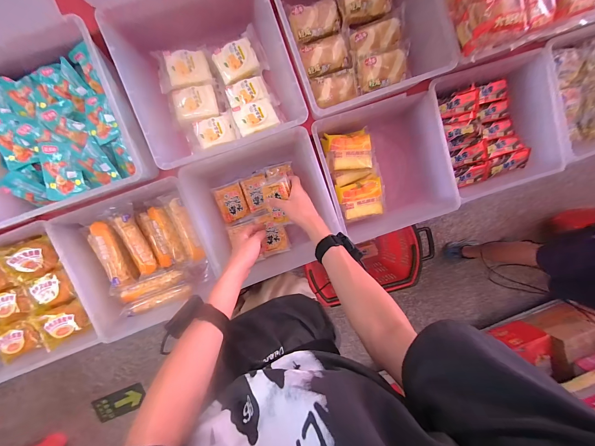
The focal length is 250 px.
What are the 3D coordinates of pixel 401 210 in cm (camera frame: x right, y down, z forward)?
(28.5, -3.4, 69.4)

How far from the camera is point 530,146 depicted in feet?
2.318

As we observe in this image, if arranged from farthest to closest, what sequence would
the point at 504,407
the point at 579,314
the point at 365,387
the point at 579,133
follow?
the point at 579,314
the point at 579,133
the point at 365,387
the point at 504,407

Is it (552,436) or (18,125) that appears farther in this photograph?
(18,125)

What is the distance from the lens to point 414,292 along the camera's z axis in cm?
156.0

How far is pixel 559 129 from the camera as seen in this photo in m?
0.614

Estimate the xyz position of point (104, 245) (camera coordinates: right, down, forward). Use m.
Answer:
(-0.446, 0.053, 0.586)

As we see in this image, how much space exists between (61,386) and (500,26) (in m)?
2.166

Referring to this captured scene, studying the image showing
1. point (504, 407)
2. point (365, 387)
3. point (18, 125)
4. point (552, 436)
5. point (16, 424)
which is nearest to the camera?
point (552, 436)

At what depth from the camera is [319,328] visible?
1.419 ft

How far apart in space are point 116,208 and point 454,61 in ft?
2.550

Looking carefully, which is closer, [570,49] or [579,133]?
[570,49]

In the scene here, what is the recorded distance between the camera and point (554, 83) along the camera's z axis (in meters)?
0.616

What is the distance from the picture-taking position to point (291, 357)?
0.360 m

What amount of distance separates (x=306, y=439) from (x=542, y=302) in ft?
5.479

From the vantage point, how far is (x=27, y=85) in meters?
0.493

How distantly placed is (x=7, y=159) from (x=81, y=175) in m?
0.126

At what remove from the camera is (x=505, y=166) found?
2.241 feet

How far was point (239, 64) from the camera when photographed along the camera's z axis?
56.3 centimetres

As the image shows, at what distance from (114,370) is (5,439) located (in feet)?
1.841

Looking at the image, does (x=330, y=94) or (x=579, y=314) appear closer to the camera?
(x=330, y=94)

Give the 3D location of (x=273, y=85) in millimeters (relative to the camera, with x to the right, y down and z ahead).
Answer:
(-54, -318, 587)

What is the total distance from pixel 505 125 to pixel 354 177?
433mm
